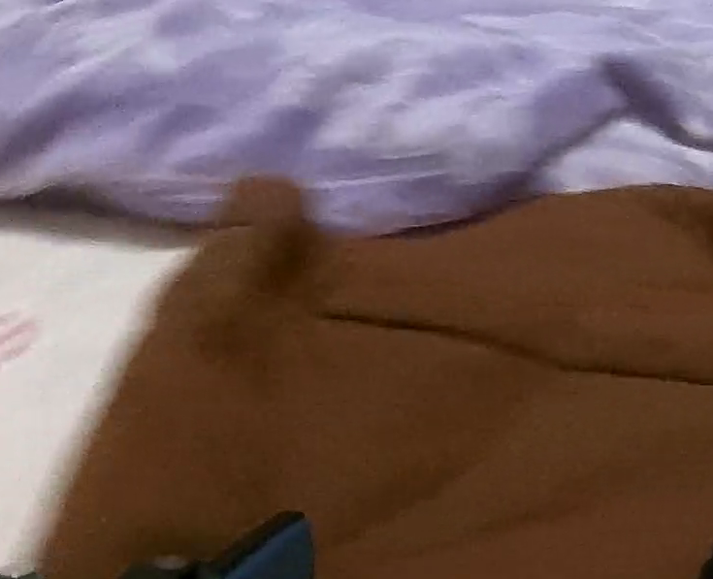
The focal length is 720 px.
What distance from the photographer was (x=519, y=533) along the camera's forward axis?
14.6 cm

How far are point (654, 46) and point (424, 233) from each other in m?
0.160

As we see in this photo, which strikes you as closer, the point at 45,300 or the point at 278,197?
the point at 278,197

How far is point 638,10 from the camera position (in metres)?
0.431

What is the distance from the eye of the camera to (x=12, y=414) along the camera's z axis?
0.227 metres

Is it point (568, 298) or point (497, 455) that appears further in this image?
point (568, 298)

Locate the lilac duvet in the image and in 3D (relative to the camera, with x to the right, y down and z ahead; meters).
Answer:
(405, 42), at (0.020, -0.120, 0.337)

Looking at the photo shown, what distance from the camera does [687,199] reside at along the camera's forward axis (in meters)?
0.279

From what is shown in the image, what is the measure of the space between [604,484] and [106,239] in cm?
22.9

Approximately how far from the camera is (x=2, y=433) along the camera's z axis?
0.220m

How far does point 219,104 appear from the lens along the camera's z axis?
299mm

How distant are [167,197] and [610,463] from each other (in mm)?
206

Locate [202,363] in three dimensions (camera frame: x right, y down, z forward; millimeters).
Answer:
(-35, 16, 161)

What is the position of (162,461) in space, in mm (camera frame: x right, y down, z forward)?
(-41, 34, 144)

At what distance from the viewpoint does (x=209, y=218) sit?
0.295m

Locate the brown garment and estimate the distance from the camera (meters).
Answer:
[599,459], 0.159 meters

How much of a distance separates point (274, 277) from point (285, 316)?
1.0cm

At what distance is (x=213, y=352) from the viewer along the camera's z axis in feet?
0.538

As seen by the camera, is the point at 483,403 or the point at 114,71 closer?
the point at 483,403
